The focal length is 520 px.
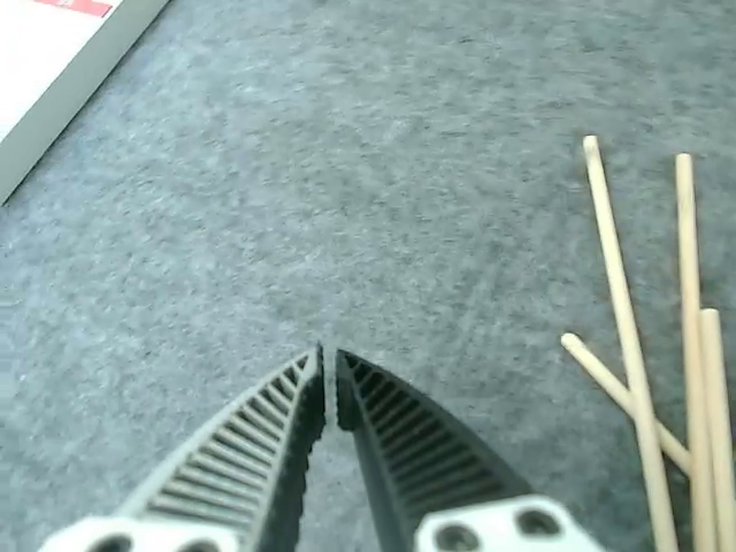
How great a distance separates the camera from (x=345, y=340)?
0.674 feet

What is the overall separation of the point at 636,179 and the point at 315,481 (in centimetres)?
17.5

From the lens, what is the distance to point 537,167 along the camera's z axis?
0.224 m

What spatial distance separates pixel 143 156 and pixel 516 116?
183mm

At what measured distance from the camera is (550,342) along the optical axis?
0.193m

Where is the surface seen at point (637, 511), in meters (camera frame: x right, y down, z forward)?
(0.086, 0.075, 0.166)

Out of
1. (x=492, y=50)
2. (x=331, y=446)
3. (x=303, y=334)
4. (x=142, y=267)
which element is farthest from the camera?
(x=492, y=50)

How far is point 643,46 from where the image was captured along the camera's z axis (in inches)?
9.66

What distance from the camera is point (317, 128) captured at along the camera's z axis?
0.831 feet

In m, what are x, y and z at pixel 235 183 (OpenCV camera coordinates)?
(-0.062, -0.044, 0.246)

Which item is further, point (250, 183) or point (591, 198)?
point (250, 183)

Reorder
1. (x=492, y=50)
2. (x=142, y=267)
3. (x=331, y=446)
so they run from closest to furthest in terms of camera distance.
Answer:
(x=331, y=446), (x=142, y=267), (x=492, y=50)

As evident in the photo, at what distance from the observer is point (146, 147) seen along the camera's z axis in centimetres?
26.4

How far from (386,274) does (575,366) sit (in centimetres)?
7.9

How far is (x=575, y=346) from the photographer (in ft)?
0.619

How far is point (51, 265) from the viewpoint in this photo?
24.1 centimetres

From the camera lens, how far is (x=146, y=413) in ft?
0.668

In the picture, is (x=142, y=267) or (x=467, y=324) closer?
(x=467, y=324)

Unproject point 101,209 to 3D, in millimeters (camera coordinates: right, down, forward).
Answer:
(-127, -32, 251)

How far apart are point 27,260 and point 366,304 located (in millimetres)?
164

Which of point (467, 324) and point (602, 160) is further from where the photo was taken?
point (602, 160)

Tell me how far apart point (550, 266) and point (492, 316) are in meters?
0.031

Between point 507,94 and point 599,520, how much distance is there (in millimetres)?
181
